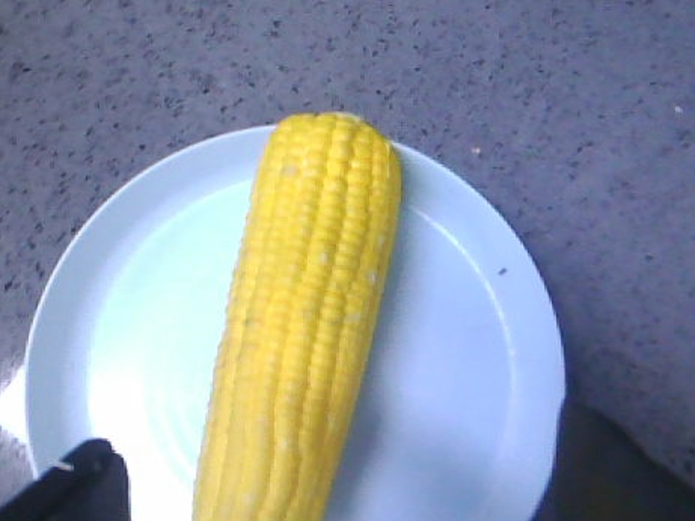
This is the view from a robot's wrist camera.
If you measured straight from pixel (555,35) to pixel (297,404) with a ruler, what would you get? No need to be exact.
0.18m
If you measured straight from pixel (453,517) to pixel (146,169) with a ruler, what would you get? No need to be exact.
0.16m
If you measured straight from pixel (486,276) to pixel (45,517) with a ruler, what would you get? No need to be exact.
0.20m
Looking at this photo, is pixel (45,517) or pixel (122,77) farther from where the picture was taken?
pixel (122,77)
